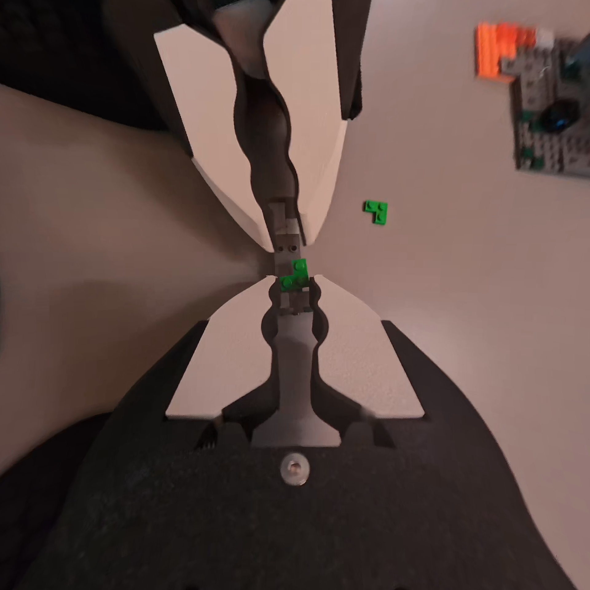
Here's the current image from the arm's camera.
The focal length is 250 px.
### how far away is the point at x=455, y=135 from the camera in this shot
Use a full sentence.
The point at x=455, y=135 is at a depth of 7.7in.

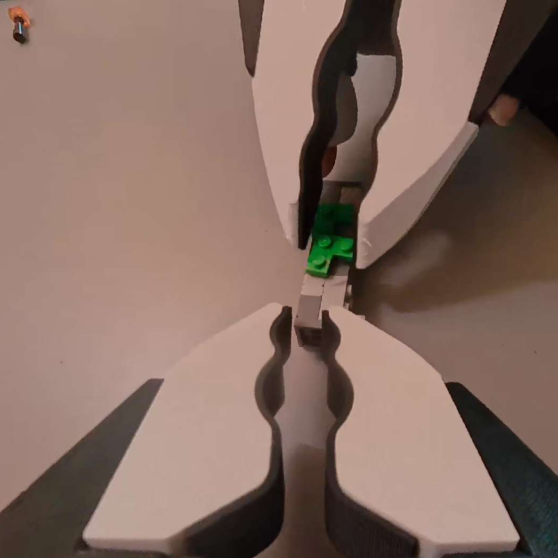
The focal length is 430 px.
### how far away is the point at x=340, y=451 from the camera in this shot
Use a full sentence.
The point at x=340, y=451 is at a depth of 2.9in.

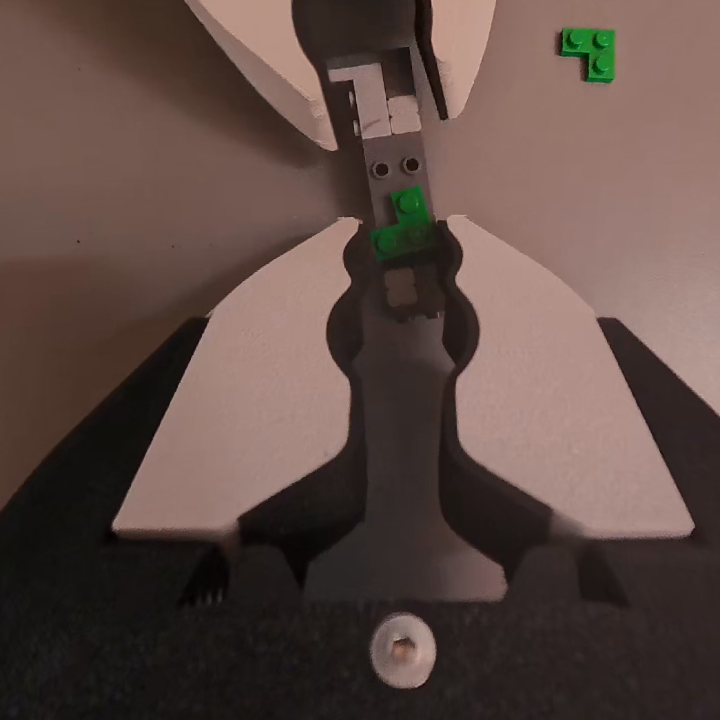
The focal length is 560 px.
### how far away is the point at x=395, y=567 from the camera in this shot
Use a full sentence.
The point at x=395, y=567 is at a depth of 6.5in.

